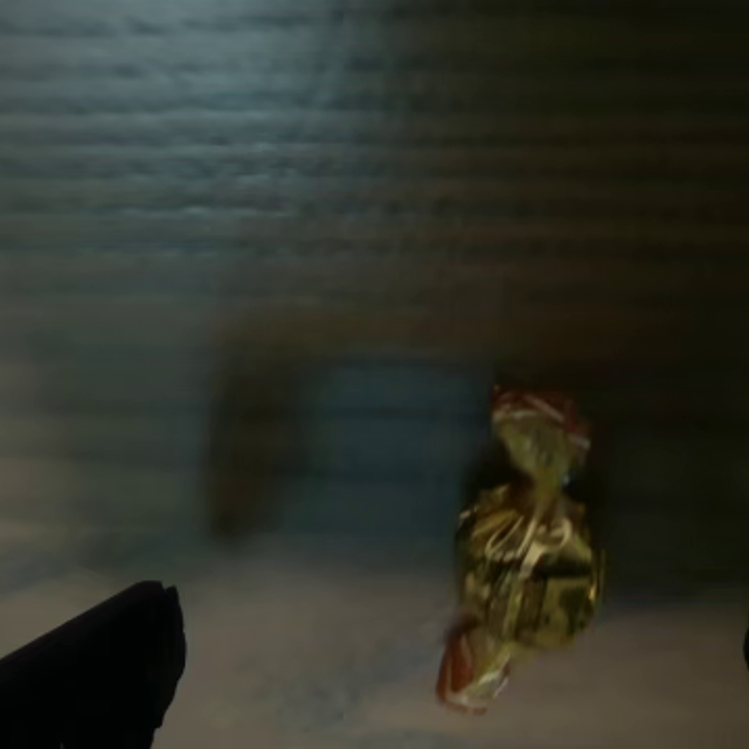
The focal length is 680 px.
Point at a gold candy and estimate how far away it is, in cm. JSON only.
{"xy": [527, 552], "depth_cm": 9.2}
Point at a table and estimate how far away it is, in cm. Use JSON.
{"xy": [123, 248], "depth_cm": 8.4}
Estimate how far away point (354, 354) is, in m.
0.092
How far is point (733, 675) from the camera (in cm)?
11.8
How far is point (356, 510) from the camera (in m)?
0.103
